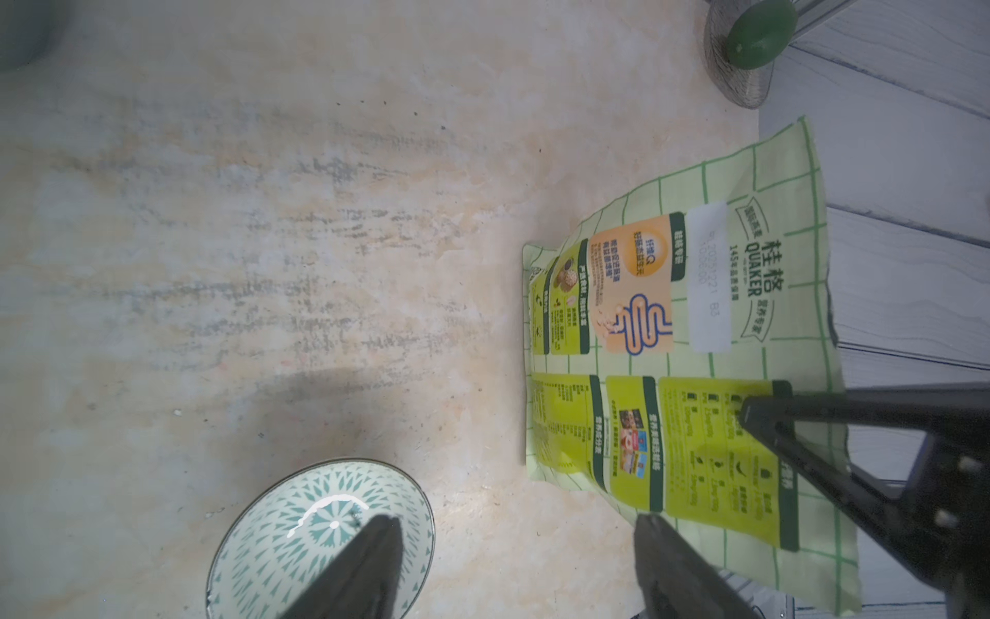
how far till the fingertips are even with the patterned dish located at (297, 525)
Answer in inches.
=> 3.4 in
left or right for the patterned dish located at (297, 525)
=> Left
